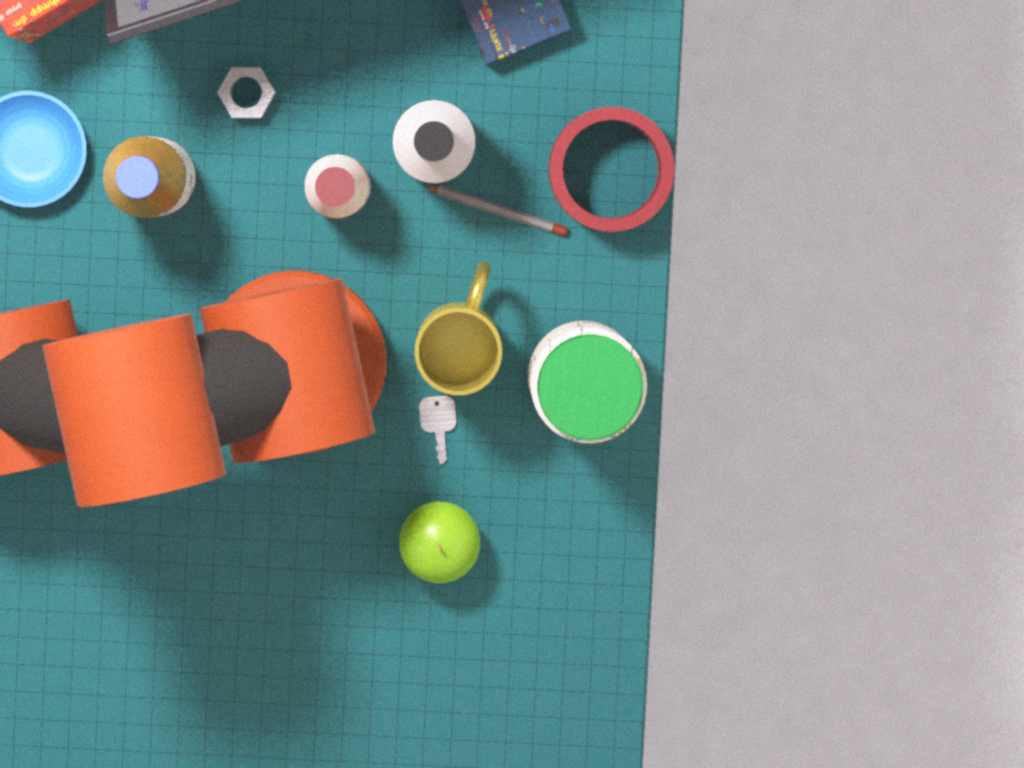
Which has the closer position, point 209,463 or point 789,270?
point 209,463

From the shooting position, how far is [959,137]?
3394 millimetres

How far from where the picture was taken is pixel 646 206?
8.588 ft

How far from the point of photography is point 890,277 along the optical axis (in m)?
3.401

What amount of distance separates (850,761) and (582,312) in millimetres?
921

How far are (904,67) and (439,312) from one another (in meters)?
0.977

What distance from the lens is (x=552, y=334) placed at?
2620mm

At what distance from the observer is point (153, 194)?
251.3cm

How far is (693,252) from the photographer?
133.72 inches

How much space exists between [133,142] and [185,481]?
0.943 feet

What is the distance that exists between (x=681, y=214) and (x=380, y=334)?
2.670 ft

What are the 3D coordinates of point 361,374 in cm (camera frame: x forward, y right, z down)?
(253.5, -11.2, -0.7)

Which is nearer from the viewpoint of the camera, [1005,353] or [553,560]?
[553,560]

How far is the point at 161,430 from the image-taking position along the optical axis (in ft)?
7.829

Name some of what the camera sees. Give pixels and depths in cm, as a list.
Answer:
- nut [237,76]: 263.4 cm
- key [438,420]: 267.0 cm

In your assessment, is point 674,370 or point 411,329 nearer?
point 411,329

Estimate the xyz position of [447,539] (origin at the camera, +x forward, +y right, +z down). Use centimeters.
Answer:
(262.2, -4.9, 11.9)

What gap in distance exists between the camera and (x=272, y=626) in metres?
2.682
